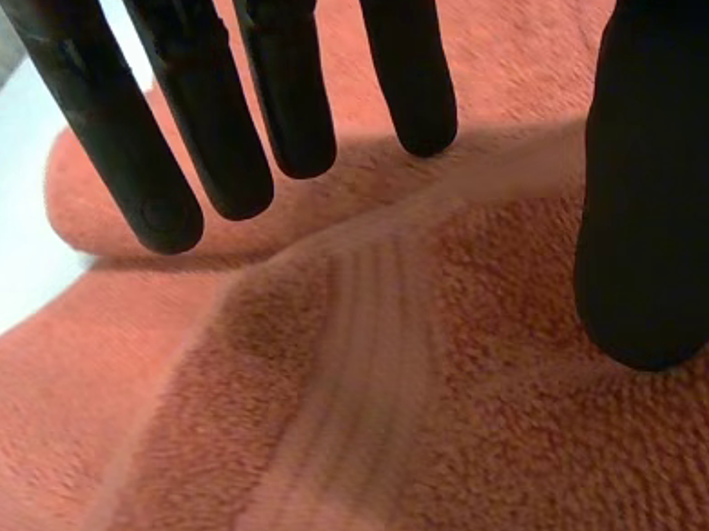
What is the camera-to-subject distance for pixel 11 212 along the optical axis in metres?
0.429

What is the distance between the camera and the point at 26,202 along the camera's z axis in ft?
1.390

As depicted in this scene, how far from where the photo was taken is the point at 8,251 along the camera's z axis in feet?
1.318

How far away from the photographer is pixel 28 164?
457mm
